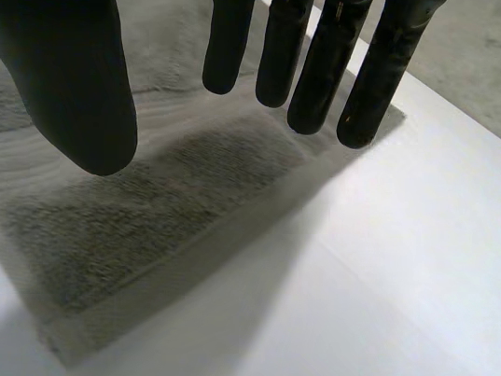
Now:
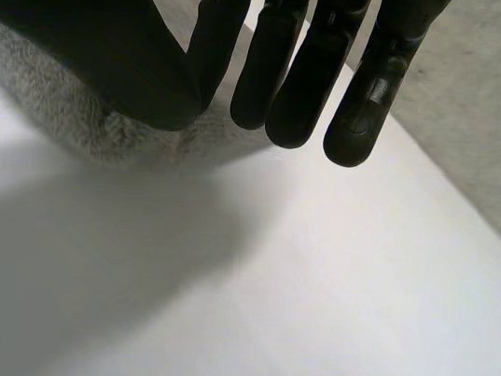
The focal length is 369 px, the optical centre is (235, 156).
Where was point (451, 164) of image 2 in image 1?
[420, 68]
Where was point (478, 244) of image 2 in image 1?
[448, 125]
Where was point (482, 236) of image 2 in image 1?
[455, 120]
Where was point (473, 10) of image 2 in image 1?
out of view
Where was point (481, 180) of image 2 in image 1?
[450, 75]
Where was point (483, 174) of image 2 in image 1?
[451, 69]
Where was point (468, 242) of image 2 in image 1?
[437, 123]
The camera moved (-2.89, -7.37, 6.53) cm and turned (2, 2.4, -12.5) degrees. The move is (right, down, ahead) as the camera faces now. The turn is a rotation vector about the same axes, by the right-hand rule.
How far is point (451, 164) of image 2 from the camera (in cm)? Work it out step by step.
In image 1: (420, 68)
Lens distortion: small
Corrected for the turn = (420, 68) rotated by (-2, -2.4, 12.5) degrees = (413, 122)
Shift in y = 122 - 164 = -42 px
Pixels from centre = 122 - 156 = -34 px
Depth = (focal length · move down - pixels from centre · move ahead) / shift = (369 · (-7.37) - (-34) · 6.53) / (-42) = (-2719.53 - (-222.02)) / (-42) = -2497.51 / (-42) = 59.5 cm
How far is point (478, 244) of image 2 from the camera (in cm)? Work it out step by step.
In image 1: (448, 125)
Lens distortion: small
Corrected for the turn = (448, 125) rotated by (-2, -2.4, 12.5) degrees = (428, 182)
Shift in y = 182 - 244 = -62 px
Pixels from centre = 182 - 156 = 26 px
Depth = (focal length · move down - pixels from centre · move ahead) / shift = (369 · (-7.37) - 26 · 6.53) / (-62) = (-2719.53 - 169.78) / (-62) = -2889.31 / (-62) = 46.6 cm
